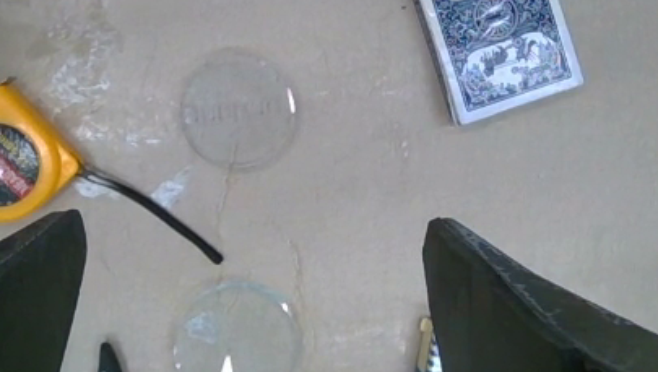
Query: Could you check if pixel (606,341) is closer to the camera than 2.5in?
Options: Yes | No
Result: No
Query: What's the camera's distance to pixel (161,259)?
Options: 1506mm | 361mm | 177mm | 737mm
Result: 361mm
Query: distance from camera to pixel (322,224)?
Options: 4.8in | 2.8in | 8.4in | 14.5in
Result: 14.5in
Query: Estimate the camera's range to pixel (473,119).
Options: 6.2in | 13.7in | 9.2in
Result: 13.7in
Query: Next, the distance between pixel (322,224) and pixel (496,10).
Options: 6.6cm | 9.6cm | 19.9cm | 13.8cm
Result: 13.8cm
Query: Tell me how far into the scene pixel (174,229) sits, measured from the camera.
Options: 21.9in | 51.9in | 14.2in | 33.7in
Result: 14.2in
